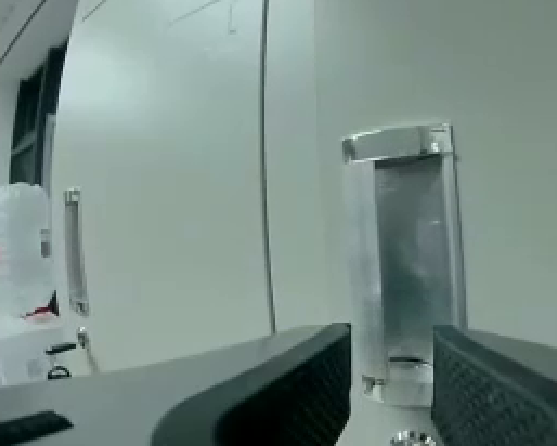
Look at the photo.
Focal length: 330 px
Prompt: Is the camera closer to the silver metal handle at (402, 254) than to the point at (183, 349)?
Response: Yes.

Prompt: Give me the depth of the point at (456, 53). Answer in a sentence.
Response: The distance between the camera and the point at (456, 53) comes out to 3.7 inches.

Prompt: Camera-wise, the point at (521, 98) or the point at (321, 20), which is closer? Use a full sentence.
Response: Out of the point at (521, 98) and the point at (321, 20), closest to the camera is the point at (521, 98).

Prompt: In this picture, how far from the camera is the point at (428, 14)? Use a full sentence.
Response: In this image, the depth of the point at (428, 14) is roughly 3.9 inches.

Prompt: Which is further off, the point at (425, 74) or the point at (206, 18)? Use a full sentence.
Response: From the camera's viewpoint, the farther of the point at (425, 74) and the point at (206, 18) is the point at (206, 18).

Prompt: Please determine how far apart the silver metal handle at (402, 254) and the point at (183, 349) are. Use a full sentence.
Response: The distance of the silver metal handle at (402, 254) from the point at (183, 349) is about 5.8 inches.

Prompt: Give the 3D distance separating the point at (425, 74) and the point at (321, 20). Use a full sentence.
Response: A string stretched from the point at (425, 74) to the point at (321, 20) would measure 2.3 inches.

